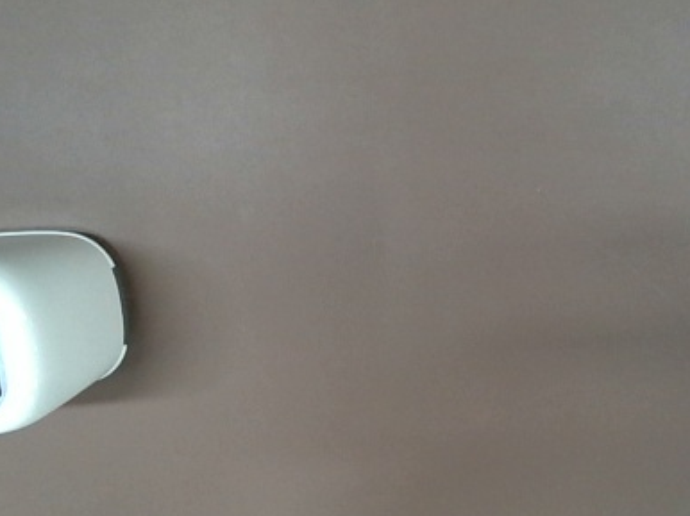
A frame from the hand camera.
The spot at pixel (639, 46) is 0 cm above the table.
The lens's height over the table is 61 cm.
